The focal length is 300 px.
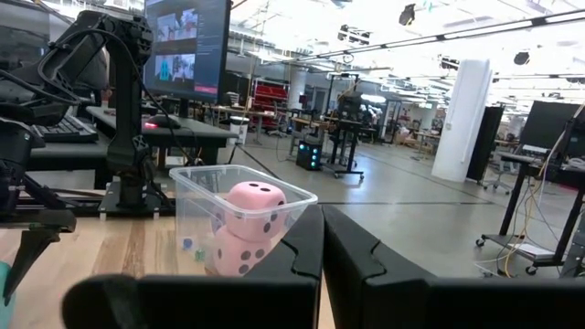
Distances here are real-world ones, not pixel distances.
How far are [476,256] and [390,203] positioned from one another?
1.317 meters

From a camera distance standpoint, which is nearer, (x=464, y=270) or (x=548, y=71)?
(x=464, y=270)

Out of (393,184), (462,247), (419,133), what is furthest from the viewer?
(419,133)

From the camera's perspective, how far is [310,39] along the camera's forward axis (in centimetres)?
592.7

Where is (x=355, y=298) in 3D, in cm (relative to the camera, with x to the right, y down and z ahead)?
(1.4, 2.9, 6.4)

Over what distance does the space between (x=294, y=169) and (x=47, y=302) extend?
14.963 feet

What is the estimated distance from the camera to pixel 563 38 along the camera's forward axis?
5094 millimetres

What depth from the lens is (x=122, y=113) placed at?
623 millimetres

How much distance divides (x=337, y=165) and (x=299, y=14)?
3.065m

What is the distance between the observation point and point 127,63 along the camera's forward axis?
583mm

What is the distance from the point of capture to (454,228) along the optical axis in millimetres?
3454

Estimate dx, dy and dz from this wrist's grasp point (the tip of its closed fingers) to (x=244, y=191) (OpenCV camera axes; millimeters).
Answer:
(-89, 24, 371)

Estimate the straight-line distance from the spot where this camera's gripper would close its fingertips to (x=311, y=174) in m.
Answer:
4.694

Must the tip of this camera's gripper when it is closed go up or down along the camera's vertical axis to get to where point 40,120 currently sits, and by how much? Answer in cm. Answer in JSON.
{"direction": "up", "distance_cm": 7.9}

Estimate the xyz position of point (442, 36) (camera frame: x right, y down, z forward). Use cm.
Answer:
(287.0, -247.5, 563.1)

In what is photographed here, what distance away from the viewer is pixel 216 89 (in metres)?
0.997

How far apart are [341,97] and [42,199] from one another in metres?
4.785

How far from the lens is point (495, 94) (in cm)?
576.7

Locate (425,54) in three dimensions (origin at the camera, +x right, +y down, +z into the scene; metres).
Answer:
(2.707, -2.267, 6.019)

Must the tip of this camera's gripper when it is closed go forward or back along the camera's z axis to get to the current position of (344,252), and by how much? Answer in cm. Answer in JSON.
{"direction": "back", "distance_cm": 3.8}

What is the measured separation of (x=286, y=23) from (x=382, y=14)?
72.08 inches

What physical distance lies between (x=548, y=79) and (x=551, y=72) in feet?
0.382

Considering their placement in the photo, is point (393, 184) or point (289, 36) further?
point (289, 36)

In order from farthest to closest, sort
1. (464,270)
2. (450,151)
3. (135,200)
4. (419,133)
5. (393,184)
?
(419,133), (450,151), (393,184), (464,270), (135,200)

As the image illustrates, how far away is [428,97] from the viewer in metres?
6.343

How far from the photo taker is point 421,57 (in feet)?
19.825

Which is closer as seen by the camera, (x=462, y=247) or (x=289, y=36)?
(x=462, y=247)
